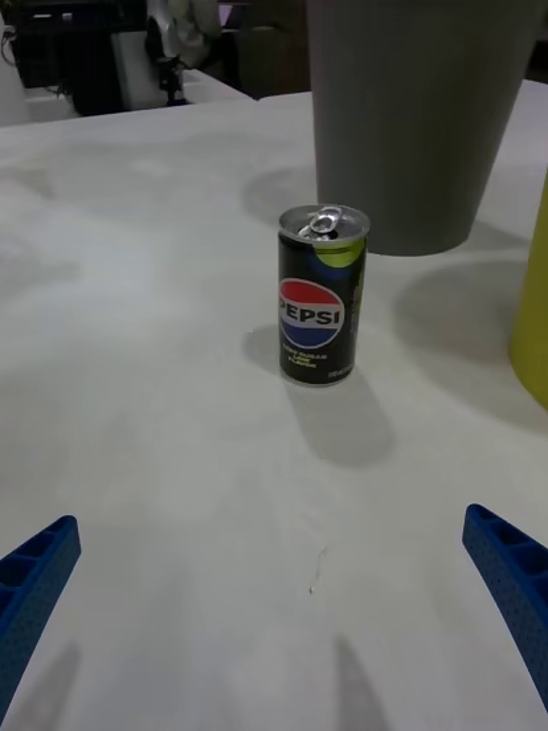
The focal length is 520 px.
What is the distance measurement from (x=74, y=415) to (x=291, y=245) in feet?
0.54

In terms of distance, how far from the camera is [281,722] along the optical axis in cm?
18.8

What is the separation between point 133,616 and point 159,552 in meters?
0.03

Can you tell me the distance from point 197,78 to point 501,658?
3.31m

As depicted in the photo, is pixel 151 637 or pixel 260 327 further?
pixel 260 327

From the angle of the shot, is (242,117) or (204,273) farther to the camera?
(242,117)

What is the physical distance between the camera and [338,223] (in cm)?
29.9

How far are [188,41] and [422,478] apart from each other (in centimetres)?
369.2

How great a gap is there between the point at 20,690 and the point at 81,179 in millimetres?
600

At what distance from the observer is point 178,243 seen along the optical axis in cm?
51.1

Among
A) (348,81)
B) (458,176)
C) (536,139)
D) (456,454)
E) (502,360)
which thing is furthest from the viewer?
(536,139)

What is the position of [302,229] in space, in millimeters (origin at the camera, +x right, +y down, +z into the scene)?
(16, -76, 294)

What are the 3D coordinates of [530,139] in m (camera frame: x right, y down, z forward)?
(0.379, -0.334, 0.774)

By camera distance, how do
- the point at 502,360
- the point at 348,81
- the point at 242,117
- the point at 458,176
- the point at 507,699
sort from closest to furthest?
the point at 507,699, the point at 502,360, the point at 348,81, the point at 458,176, the point at 242,117

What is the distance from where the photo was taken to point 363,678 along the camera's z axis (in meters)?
0.20

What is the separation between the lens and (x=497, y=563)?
122 millimetres

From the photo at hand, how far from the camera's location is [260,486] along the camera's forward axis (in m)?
0.28

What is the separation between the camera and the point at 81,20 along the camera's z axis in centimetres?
208.7

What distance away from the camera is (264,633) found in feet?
0.70

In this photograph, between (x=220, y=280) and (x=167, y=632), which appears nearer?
(x=167, y=632)

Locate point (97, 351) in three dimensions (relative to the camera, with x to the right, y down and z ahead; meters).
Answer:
(-0.125, -0.010, 0.368)

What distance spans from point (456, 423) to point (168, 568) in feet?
0.62

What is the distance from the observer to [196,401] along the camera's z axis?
12.94 inches
